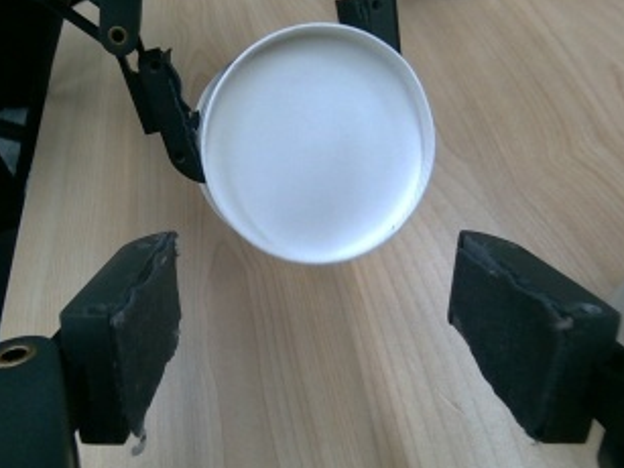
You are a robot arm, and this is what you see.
**Question:** Find the real distance, not the image one, between the surface at (216, 114) and the surface at (391, 308). Answer in centimetres. A rough figure will do.
**Answer:** About 12 cm.

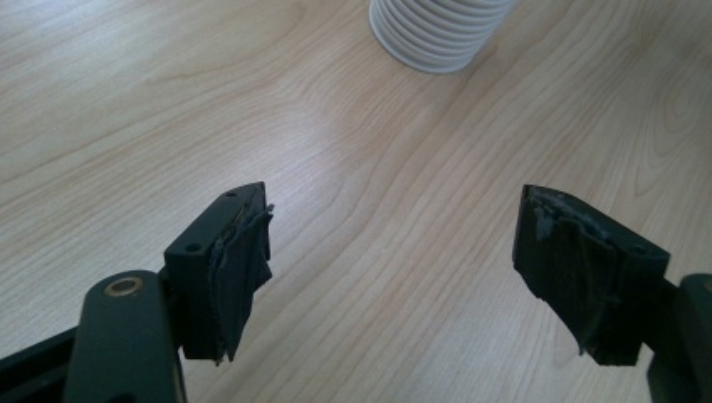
**Question:** Find the real distance, not the image one, between the surface at (262, 22) and the surface at (308, 101). Answer in centimetres. A rough figure will do.
**Answer:** About 5 cm.

